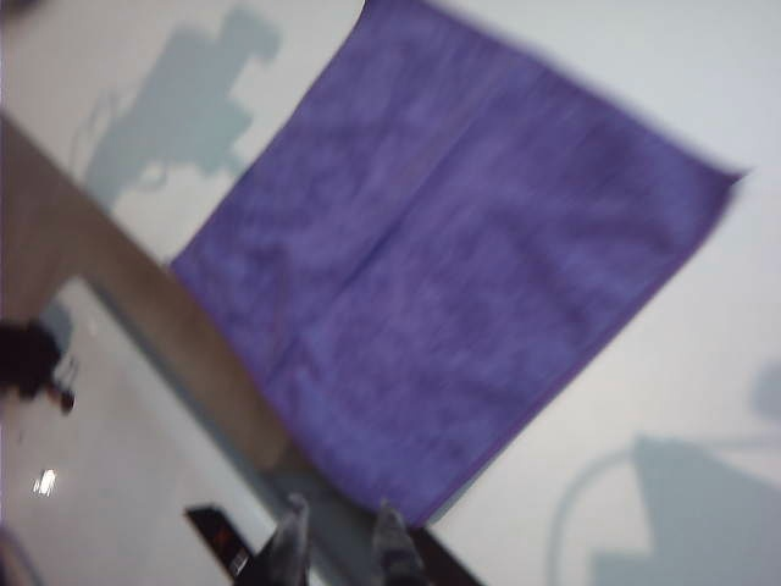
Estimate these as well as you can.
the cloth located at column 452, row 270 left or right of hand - Right.
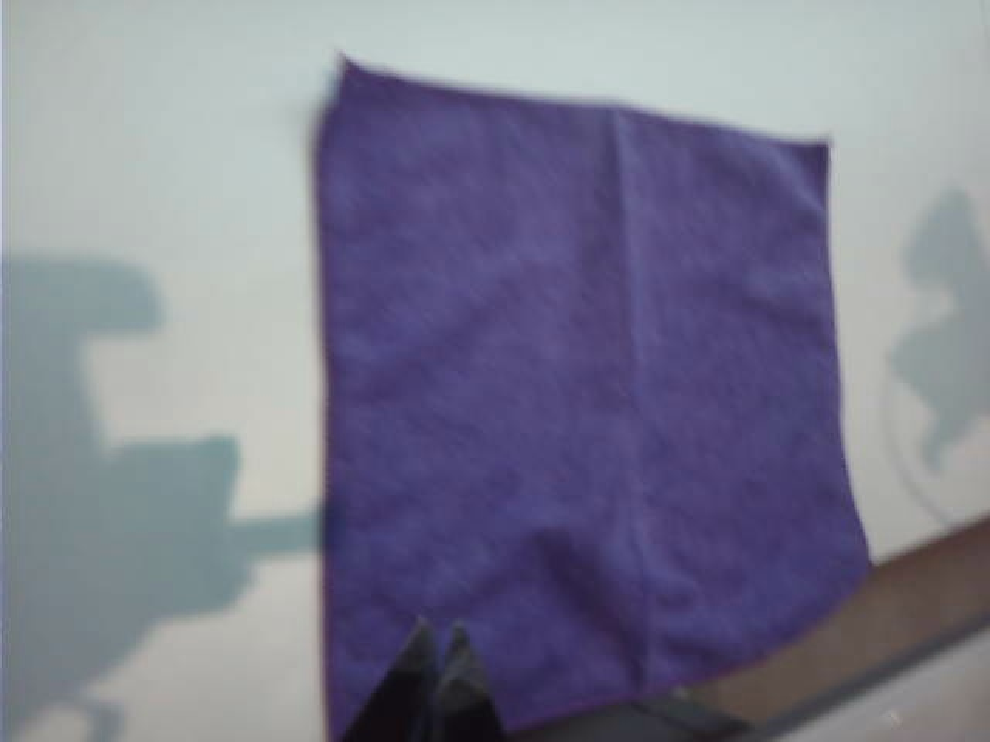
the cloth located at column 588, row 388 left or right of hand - Right.
